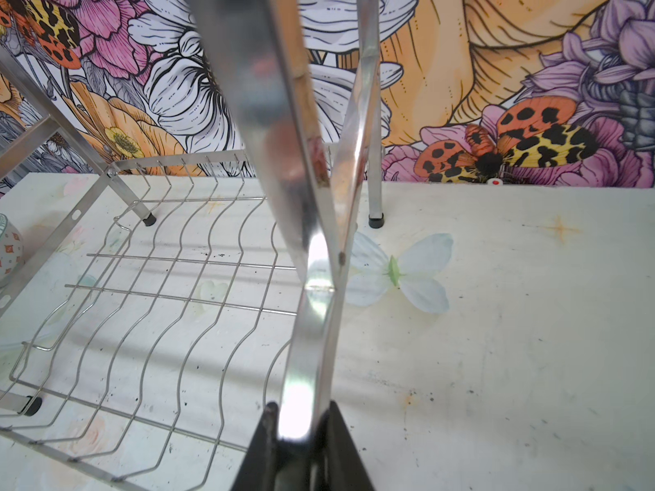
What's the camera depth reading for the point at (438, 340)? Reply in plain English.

Roughly 22.4 cm from the viewpoint.

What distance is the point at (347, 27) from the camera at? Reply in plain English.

Roughly 25.1 cm from the viewpoint.

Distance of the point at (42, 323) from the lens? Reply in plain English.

29.5 cm.

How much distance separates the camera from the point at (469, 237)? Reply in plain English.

The depth is 27.5 cm.

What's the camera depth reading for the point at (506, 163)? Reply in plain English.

31.4 cm.

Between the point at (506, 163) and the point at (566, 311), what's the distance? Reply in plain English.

About 15.6 cm, straight-line.

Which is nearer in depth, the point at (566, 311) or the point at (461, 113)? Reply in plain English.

Closer: the point at (566, 311)

